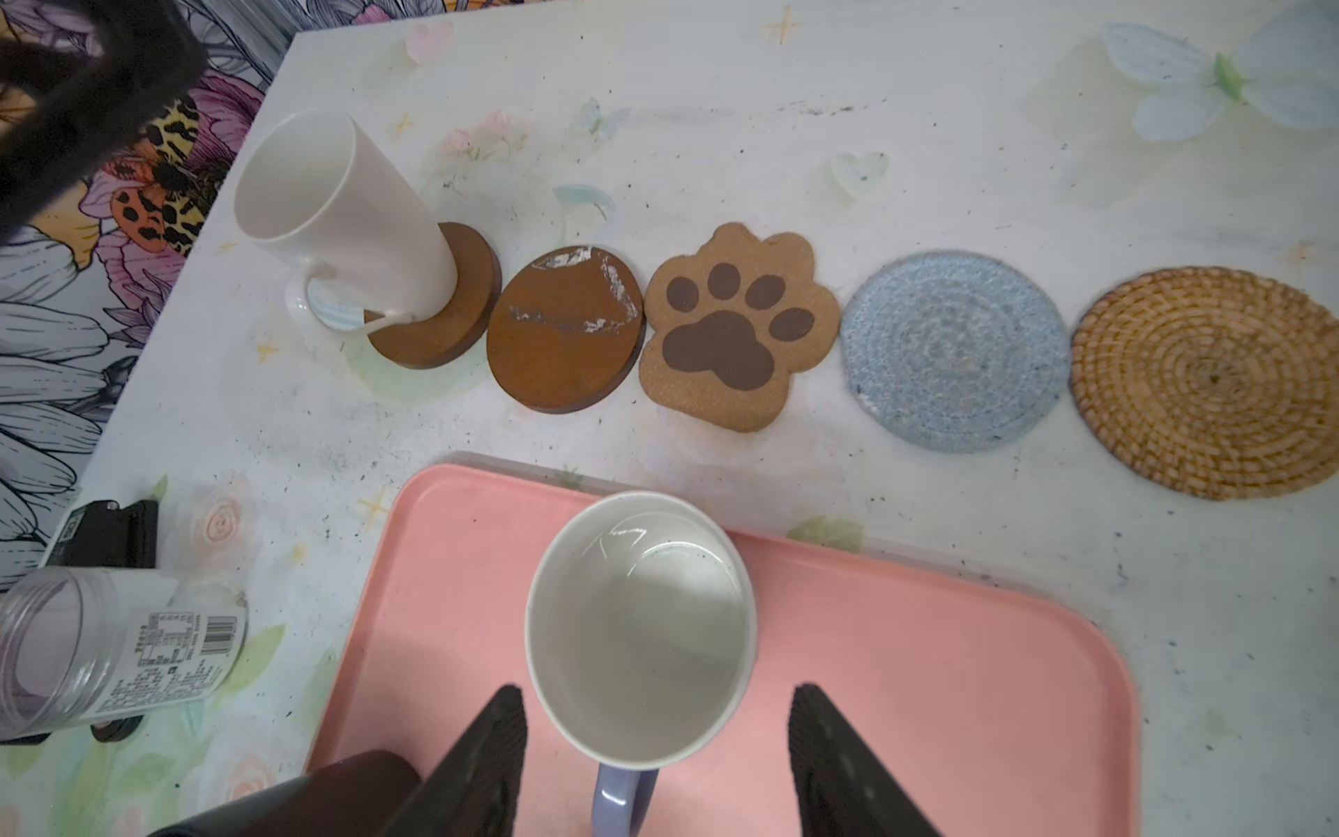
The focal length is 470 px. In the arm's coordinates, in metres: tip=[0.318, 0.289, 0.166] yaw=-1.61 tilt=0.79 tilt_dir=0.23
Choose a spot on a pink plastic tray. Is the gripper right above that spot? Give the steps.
Pink plastic tray: pixel (943, 689)
Going straight down, the gripper lands at: (738, 635)
Error right in the picture: about 0.091 m
Error up in the picture: about -0.018 m
Picture right, in the arm's axes = (cos(yaw), sin(yaw)) = (cos(-1.61), sin(-1.61)) = (-0.039, -0.999)
Picture up, in the arm's axes = (-sin(yaw), cos(yaw)) = (0.999, -0.039)
Move = error right * picture right + error up * picture up = 0.091 * (-0.039, -0.999) + (-0.018) * (0.999, -0.039) = (-0.022, -0.090) m
Goal = tip + move = (0.318, 0.289) + (-0.022, -0.090) = (0.296, 0.199) m
Length of the move = sqrt((-0.022)^2 + (-0.090)^2) = 0.093 m
Lined up (within 0.02 m)? 0.093 >= 0.02, so no
